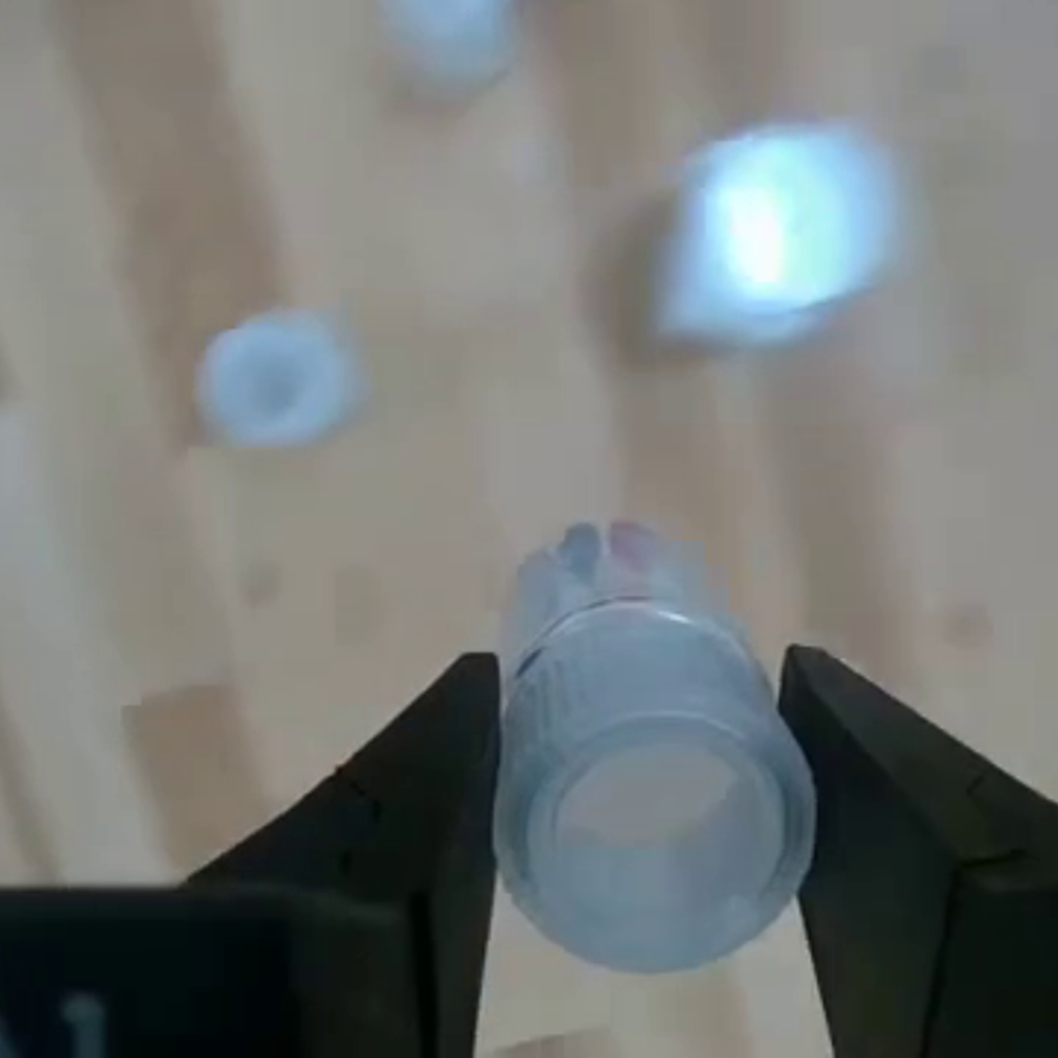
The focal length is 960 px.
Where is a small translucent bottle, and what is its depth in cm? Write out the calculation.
Position in the image: (656, 797)
Edge pixels: (504, 747), (797, 747)
Size in pixels = 797 - 504 = 293 px
Physical size ≈ 2.7 cm
Distance = focal length · physical size / size in pixels = 960 · 2.7 / 293 = 8.8 cm
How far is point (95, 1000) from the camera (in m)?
0.034
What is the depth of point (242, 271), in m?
0.285
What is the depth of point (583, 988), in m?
0.333
